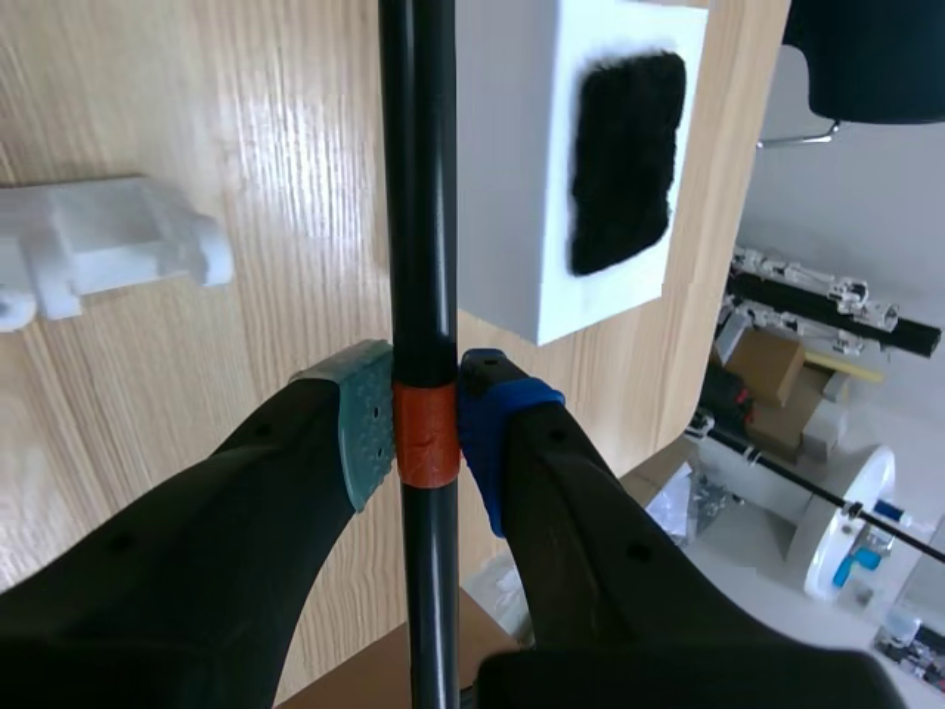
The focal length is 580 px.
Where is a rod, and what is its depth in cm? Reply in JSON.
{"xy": [418, 28], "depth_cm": 8.8}
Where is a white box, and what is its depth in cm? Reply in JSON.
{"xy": [526, 52], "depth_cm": 23.9}
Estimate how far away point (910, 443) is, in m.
2.035
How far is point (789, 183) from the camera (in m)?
1.832
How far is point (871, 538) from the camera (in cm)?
200.6
